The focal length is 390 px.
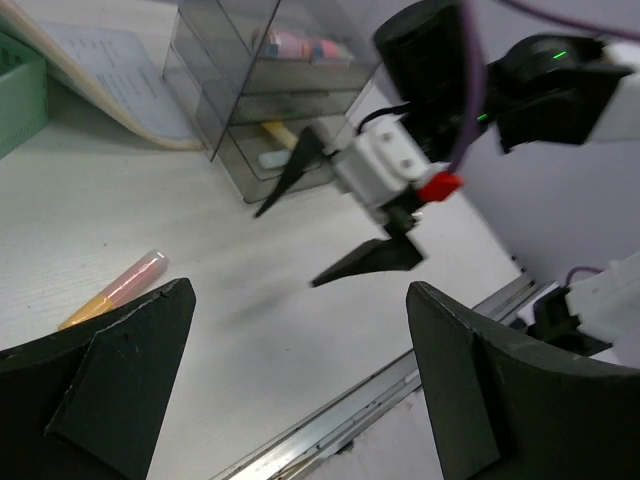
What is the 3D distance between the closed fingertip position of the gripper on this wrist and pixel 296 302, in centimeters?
32.5

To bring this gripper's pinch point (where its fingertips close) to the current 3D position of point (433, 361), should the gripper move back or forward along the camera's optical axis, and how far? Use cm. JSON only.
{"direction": "back", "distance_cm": 3.4}

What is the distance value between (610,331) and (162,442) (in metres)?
0.49

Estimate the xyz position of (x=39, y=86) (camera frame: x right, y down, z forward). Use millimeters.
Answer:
(-275, -159, 391)

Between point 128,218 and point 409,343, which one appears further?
point 409,343

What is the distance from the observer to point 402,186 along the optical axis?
227 millimetres

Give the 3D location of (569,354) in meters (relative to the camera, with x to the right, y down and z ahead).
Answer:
(0.052, 0.023, 0.079)

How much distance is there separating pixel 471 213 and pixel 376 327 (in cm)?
39.7

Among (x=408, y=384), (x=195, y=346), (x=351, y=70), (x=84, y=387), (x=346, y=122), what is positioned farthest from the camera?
(x=346, y=122)

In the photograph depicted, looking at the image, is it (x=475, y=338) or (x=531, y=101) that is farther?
(x=531, y=101)

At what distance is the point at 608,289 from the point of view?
43.8 cm

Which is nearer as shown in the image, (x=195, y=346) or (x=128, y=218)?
(x=195, y=346)

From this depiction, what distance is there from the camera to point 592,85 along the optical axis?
0.860 ft

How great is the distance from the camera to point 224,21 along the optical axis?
0.44 meters

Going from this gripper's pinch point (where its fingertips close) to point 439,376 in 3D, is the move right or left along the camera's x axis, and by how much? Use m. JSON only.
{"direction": "right", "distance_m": 0.041}

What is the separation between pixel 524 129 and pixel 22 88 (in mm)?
442

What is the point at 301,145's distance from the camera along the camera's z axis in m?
0.29

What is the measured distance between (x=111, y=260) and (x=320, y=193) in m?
0.31

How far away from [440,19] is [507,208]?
0.64 m

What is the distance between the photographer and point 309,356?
43.8 centimetres

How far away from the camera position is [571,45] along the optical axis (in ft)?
0.90

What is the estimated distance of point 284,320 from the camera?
44.9cm

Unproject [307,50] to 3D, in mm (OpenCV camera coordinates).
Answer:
(-6, -249, 503)

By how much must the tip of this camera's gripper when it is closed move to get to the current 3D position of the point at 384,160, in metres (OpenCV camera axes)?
(0.047, -0.064, 0.075)

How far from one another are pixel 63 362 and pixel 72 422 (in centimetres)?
1.3

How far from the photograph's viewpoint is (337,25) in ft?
1.81

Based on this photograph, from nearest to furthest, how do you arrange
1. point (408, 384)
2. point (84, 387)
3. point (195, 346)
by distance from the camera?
point (84, 387), point (195, 346), point (408, 384)
